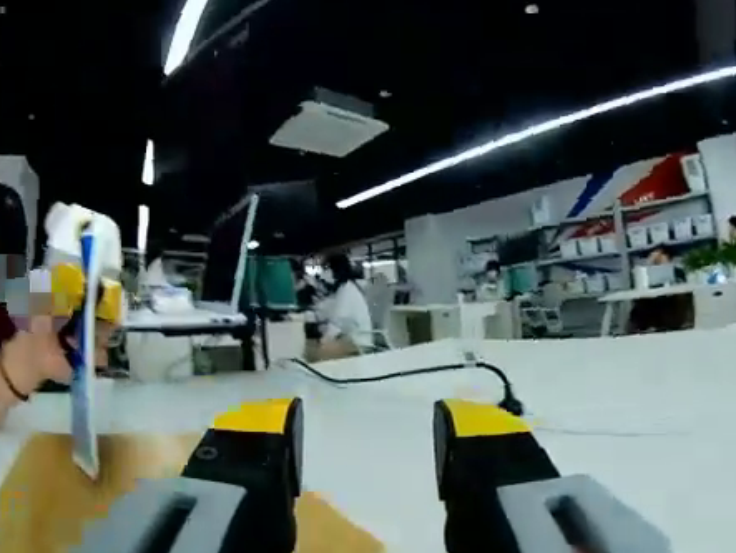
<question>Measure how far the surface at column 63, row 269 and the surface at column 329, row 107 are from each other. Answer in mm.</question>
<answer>3276 millimetres</answer>
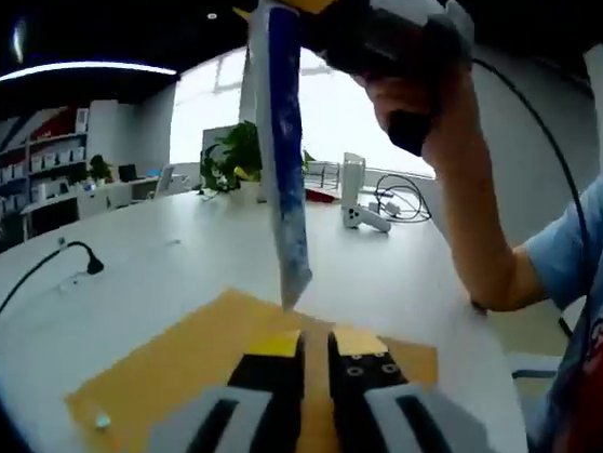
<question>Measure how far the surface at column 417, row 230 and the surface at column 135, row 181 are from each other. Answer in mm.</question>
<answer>3175 millimetres</answer>
